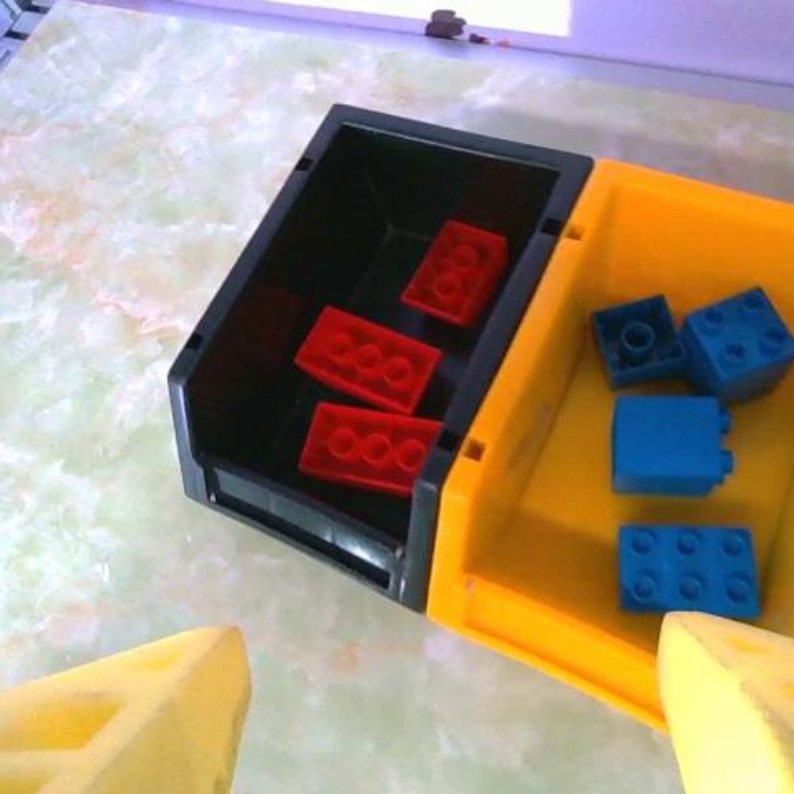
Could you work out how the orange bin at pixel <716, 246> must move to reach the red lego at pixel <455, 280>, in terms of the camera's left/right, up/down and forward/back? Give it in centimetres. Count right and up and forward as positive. -9.7, -0.3, +5.9
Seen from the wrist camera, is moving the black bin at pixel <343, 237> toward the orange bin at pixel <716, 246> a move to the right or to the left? right
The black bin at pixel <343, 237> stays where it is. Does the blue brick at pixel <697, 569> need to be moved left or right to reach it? left
